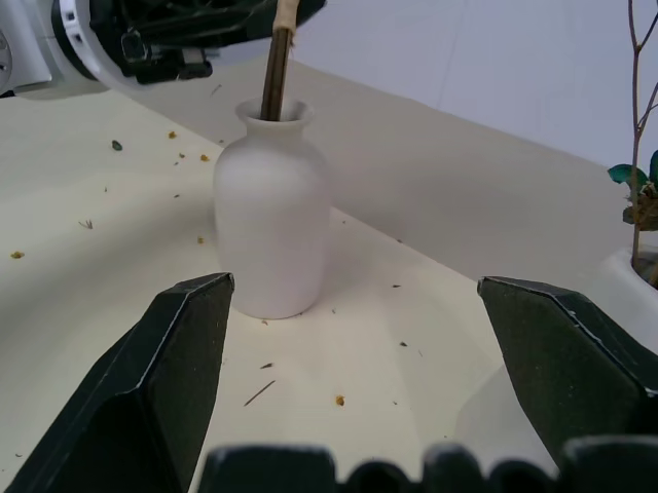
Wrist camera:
measured depth of the bottle-shaped white vase at (271, 231) (centimeters):
25.0
the spot at (517, 367) vs the brown stem at (273, 73) nearer:
spot at (517, 367)
camera range gap the spot at (394, 368) over the spot at (507, 352) (centimeters):
18.5
straight-line distance the bottle-shaped white vase at (271, 231) to the spot at (507, 352) (centimeters):
17.9
